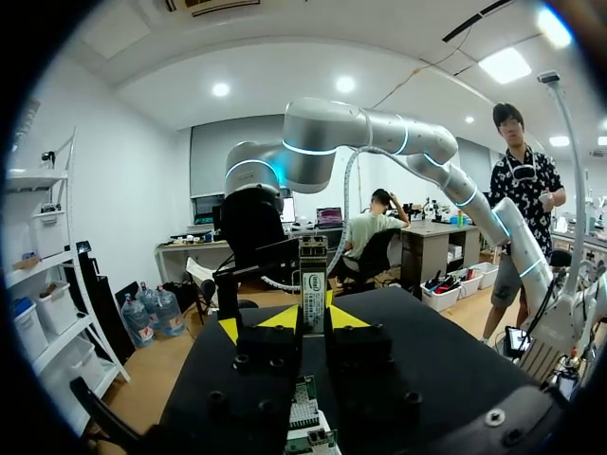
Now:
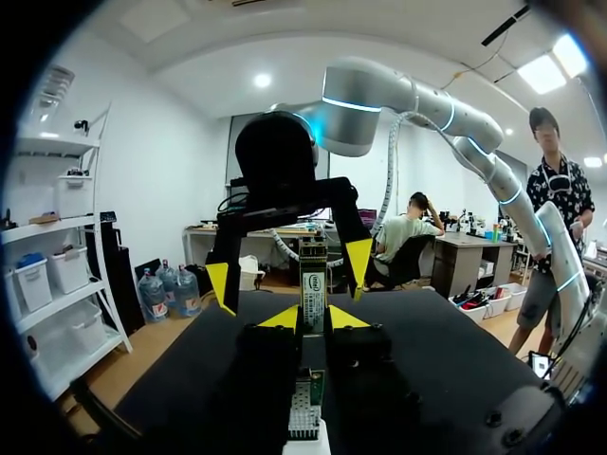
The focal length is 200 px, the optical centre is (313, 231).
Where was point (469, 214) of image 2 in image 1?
[432, 202]
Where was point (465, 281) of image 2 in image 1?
[434, 267]
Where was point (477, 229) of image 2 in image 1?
[442, 216]
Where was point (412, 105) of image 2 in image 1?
[366, 140]
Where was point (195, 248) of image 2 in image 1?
[169, 265]
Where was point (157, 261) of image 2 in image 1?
[135, 284]
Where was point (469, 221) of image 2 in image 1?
[433, 208]
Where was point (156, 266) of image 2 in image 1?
[135, 290]
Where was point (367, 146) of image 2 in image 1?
[325, 183]
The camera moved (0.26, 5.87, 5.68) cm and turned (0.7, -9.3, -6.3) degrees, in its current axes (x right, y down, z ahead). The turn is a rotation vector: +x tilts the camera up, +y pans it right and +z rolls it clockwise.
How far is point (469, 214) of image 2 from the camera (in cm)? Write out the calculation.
Same point in image 1: (432, 202)
Lens distortion: too large to triangulate
Depth by eye: about 227.6 cm
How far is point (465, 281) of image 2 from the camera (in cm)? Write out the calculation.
Same point in image 1: (434, 267)
Lens distortion: too large to triangulate
Depth by eye: about 148.5 cm
